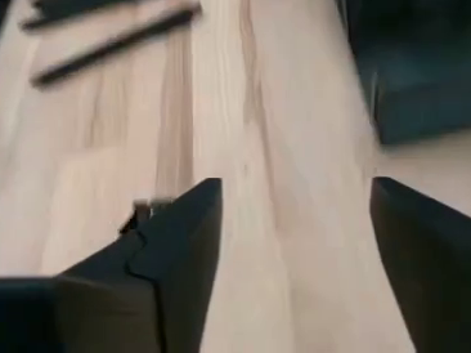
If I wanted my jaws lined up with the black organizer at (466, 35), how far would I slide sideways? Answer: Right: 117mm.
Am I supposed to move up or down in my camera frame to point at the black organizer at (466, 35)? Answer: Up.
